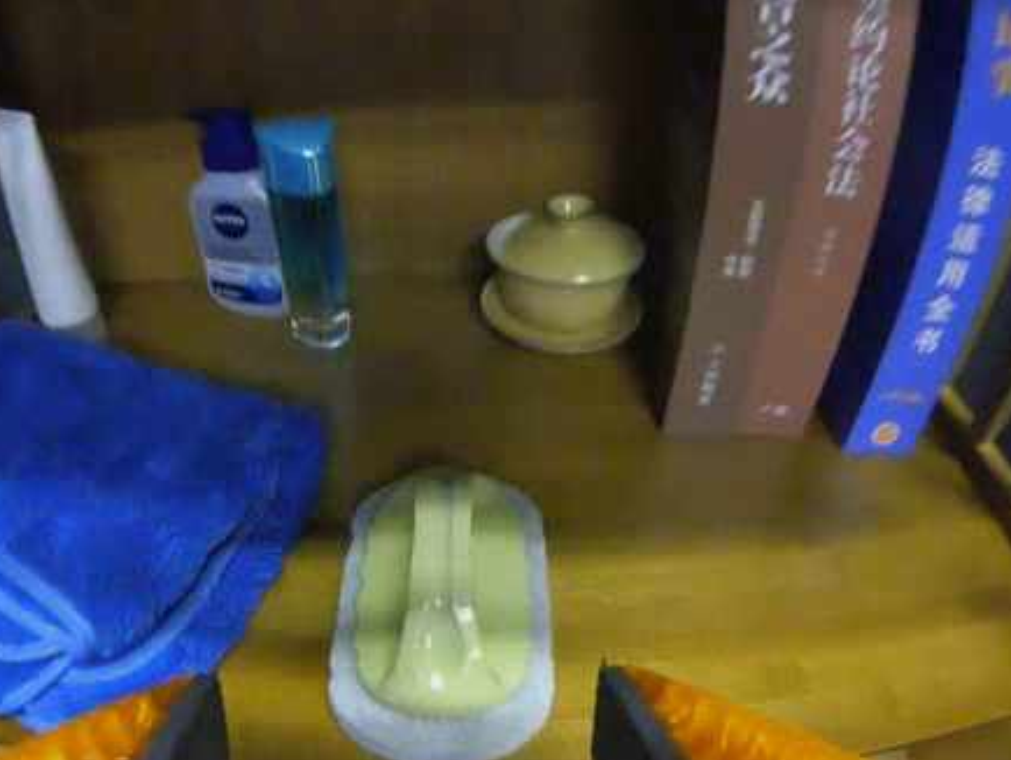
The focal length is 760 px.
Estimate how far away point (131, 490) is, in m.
0.25
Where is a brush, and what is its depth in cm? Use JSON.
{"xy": [441, 621], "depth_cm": 21.2}
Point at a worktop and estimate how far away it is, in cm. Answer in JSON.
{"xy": [767, 560], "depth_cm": 27.8}
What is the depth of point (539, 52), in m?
0.37
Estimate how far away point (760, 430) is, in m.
0.34
